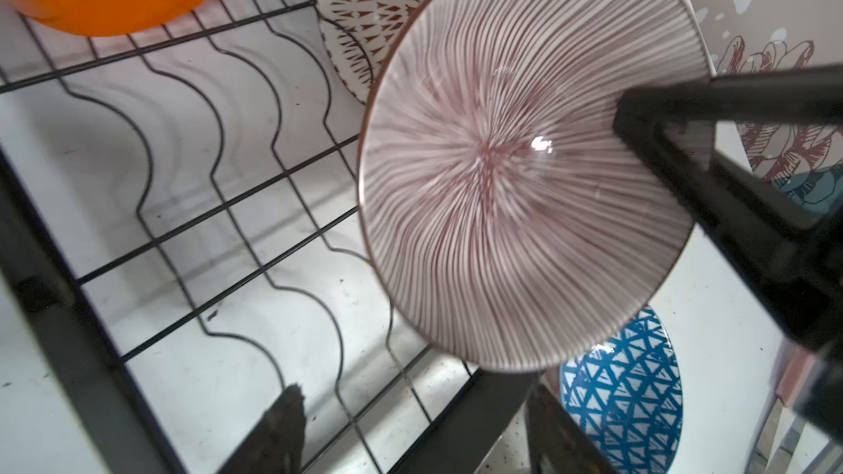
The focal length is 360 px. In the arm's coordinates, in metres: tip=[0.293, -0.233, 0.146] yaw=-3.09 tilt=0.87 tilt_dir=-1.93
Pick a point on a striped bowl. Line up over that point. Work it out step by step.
Striped bowl: pixel (512, 161)
Spot straight below the gripper: (314, 358)
Error right in the image ≈ 0.050 m
Error up in the image ≈ 0.076 m
Image right, in the arm's axes = (cos(yaw), sin(yaw)) = (cos(-3.09), sin(-3.09)) = (-0.999, -0.052)
Image up, in the arm's axes = (-sin(yaw), cos(yaw)) = (0.052, -0.999)
Move = error right × image right + error up × image up = 0.050 × (-0.999, -0.052) + 0.076 × (0.052, -0.999) = (-0.046, -0.079) m
Target = tip + move = (0.293, -0.233) + (-0.046, -0.079) = (0.247, -0.312) m
Length of the move = √((-0.046)² + (-0.079)²) = 0.091 m
Lined up before the move (within 0.02 m)? 0.091 ≥ 0.02, so no
